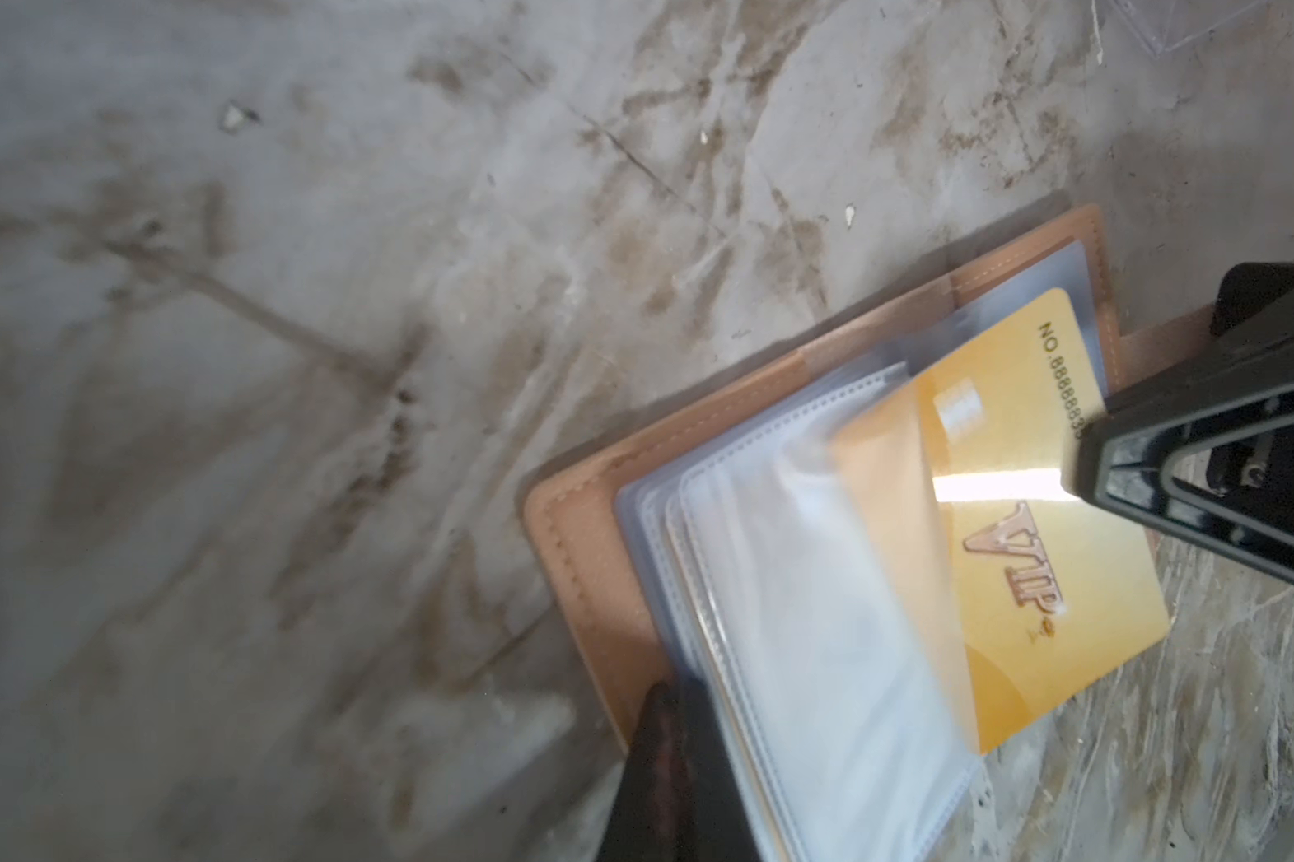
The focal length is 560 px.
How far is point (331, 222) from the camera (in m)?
0.07
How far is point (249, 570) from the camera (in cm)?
7.2
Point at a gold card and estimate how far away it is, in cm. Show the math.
Position in the image: (1023, 577)
Edges: (940, 359), (1095, 680)
Size in pixels = √((1095 - 940)² + (680 - 359)²) = 356 px
Real size ≈ 7.9 cm
Distance = focal length · real size / size in pixels = 560 · 7.9 / 356 = 12.4 cm
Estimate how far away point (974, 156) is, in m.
0.13
